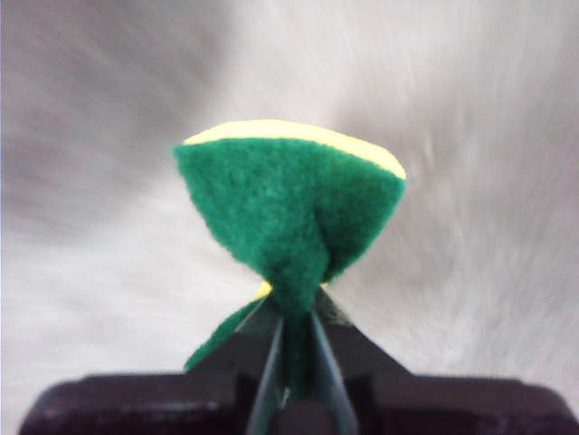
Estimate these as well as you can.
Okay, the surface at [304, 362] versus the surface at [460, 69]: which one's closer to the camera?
the surface at [304, 362]
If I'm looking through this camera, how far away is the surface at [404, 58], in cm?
about 21.6 cm
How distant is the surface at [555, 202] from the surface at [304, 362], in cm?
about 17.0 cm
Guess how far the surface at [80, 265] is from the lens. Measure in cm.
about 22.5 cm
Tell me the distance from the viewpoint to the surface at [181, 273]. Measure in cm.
about 22.1 cm
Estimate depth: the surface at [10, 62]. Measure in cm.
about 22.6 cm
